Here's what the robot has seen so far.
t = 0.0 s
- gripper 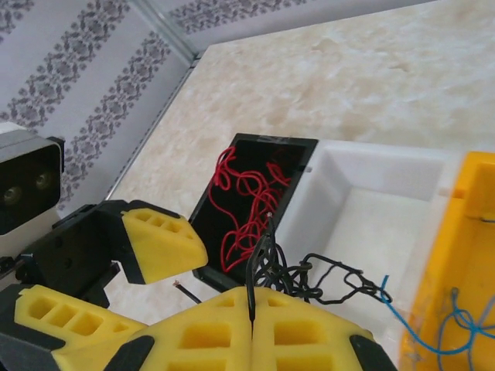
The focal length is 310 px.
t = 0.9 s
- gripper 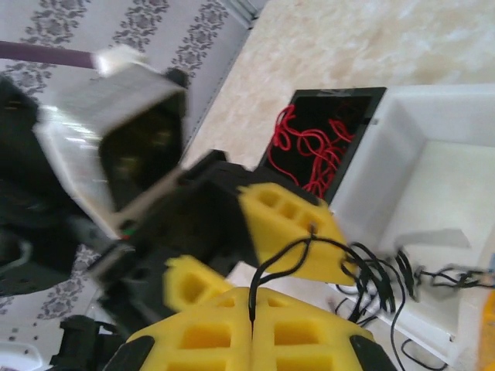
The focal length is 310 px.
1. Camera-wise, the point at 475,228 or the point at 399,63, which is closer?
point at 475,228
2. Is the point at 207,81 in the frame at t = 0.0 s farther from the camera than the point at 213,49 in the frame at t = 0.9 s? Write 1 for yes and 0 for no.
0
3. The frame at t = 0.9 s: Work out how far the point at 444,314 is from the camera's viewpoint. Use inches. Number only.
9.1
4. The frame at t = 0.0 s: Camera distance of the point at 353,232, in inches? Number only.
12.3
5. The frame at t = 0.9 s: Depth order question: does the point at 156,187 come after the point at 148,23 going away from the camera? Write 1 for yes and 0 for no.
0
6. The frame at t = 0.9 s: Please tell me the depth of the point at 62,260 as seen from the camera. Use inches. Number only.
8.1
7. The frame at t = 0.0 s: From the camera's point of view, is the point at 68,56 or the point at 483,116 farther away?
point at 68,56
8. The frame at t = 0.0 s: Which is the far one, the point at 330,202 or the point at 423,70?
point at 423,70
